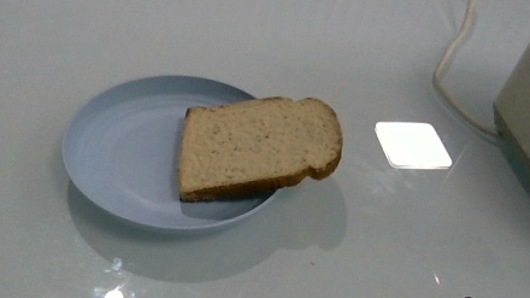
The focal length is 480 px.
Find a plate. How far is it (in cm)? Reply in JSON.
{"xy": [123, 138], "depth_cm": 45.1}
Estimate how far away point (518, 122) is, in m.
0.455
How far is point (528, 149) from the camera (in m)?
0.441
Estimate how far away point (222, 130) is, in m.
0.425
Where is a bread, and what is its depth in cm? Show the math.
Position in the image: (254, 146)
Edges: (179, 156), (340, 136)
Size in the image = sqrt((340 - 179)^2 + (156 - 136)^2) = 162 px
Actual size ≈ 13.5 cm
Depth = focal length * actual size / size in the image = 480 * 13.5 / 162 = 40.0 cm
